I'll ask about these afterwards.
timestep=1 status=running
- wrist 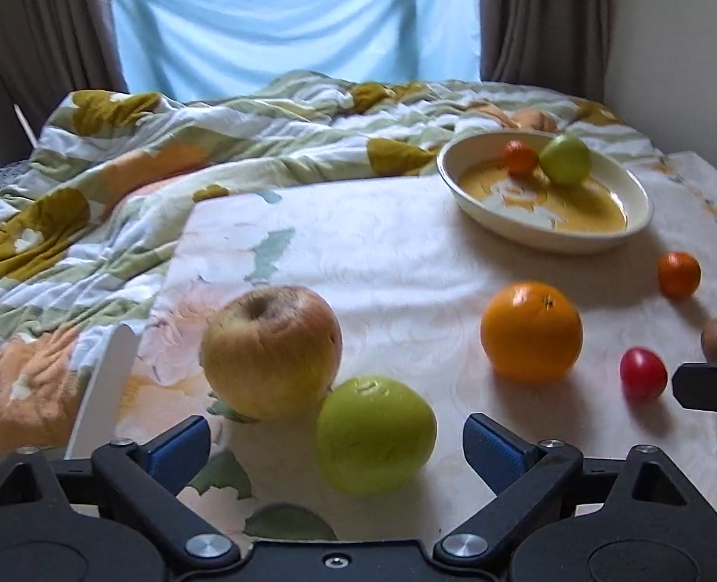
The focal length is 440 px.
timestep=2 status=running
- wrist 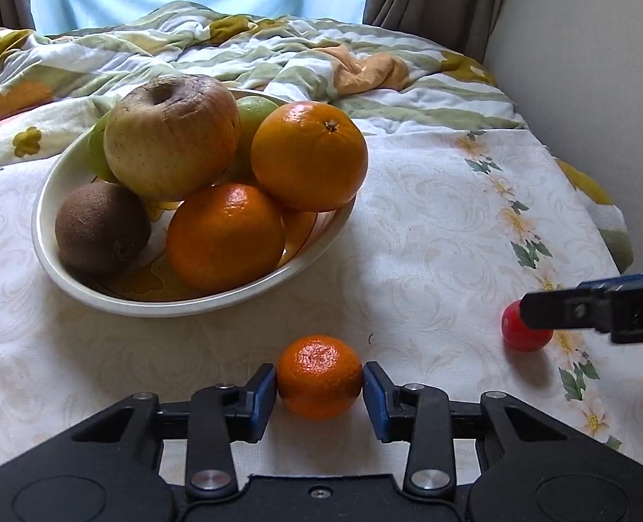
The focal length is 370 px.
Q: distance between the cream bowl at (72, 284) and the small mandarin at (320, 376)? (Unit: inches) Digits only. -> 4.6
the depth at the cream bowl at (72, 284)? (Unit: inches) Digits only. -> 5.6
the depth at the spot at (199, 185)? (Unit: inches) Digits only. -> 6.6
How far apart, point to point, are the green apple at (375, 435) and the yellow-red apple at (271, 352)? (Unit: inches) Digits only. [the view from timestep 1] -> 2.2
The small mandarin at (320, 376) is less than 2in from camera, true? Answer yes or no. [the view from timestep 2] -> No.
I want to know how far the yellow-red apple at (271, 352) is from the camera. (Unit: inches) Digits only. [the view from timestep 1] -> 7.3
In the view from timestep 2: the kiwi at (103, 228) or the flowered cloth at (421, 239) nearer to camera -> kiwi
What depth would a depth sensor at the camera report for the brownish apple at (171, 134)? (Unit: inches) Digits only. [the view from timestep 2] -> 5.8
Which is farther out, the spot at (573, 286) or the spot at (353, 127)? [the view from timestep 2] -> spot at (573, 286)
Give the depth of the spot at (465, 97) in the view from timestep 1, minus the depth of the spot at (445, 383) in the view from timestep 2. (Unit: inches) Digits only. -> 33.6
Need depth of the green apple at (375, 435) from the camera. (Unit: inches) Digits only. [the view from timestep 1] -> 6.5
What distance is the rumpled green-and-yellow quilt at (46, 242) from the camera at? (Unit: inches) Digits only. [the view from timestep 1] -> 28.2
